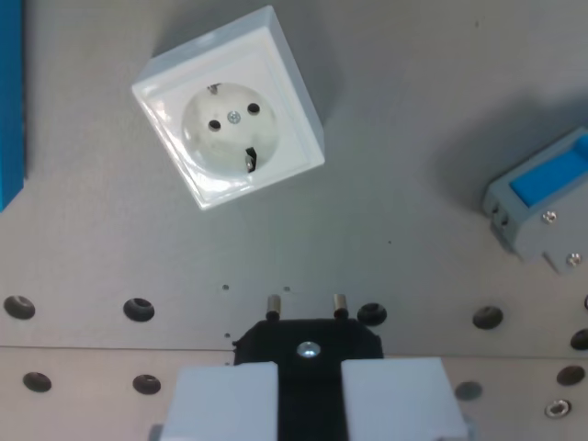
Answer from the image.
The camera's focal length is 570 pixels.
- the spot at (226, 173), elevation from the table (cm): 4.8
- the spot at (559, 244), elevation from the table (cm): 4.2
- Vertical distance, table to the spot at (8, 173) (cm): 2.3
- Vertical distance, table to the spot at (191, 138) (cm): 4.6
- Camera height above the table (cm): 26.9
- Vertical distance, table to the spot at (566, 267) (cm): 4.2
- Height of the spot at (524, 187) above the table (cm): 2.0
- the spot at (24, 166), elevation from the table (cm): 0.0
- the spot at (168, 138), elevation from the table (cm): 5.0
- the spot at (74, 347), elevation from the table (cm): 0.0
